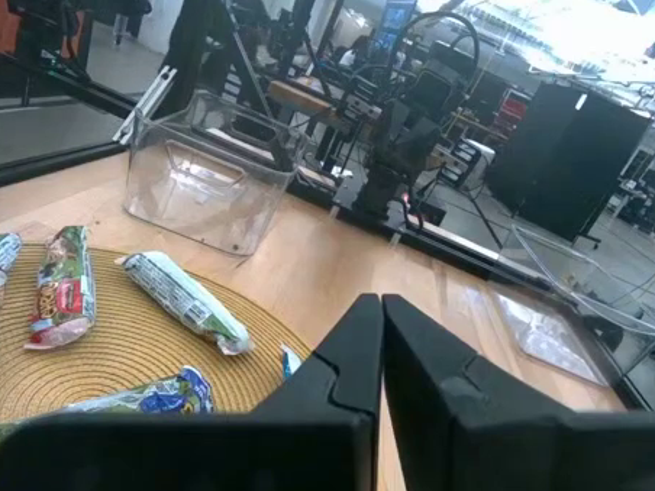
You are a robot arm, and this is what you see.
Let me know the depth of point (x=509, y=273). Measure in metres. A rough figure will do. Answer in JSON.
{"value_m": 0.8}
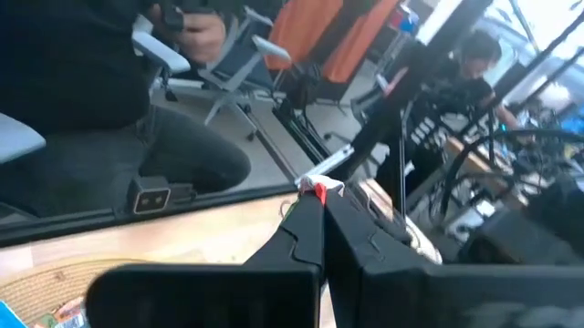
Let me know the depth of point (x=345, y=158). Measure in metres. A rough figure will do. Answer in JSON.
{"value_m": 0.7}
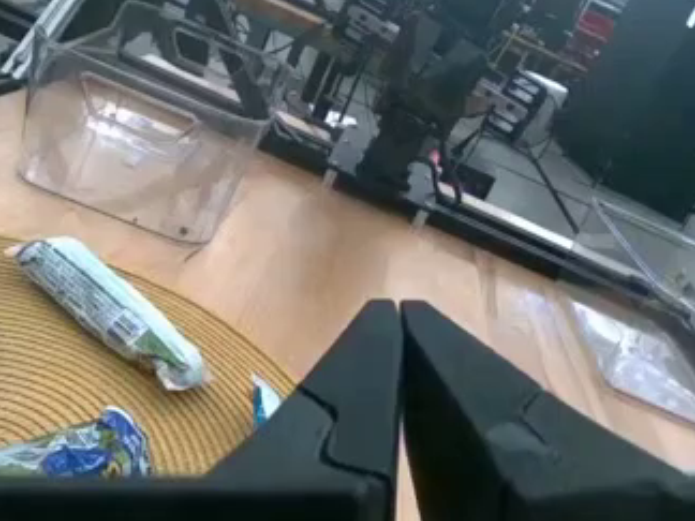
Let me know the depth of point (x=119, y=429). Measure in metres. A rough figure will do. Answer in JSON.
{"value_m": 0.3}
